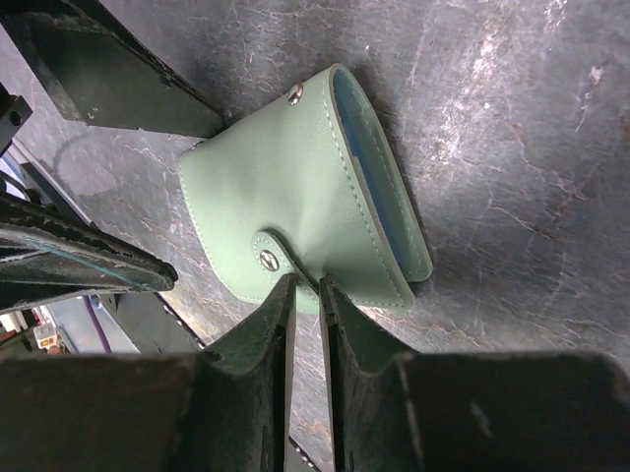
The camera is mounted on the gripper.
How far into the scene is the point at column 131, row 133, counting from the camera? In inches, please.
roughly 9.2 inches
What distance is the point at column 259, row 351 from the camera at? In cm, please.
roughly 7.9 centimeters
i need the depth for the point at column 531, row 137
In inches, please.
roughly 3.7 inches
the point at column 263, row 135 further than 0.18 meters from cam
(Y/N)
N
